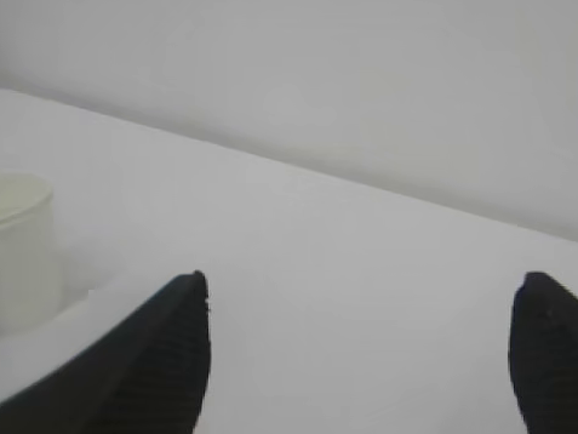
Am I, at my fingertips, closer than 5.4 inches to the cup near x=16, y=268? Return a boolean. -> False
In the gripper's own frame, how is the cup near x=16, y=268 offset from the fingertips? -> Left 7.9 inches, down 5.1 inches and forward 8.3 inches
